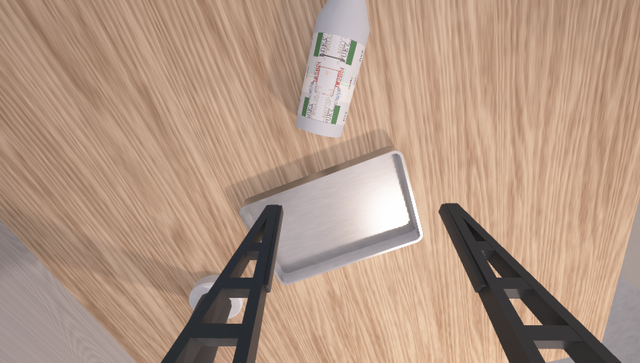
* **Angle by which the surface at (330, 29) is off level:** 27°
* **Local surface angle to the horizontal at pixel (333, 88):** 5°
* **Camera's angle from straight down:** 22°
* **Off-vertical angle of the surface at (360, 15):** 51°
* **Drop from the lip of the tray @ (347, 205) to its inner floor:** 22 mm
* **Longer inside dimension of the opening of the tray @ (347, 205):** 234 mm
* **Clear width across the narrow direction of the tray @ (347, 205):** 150 mm
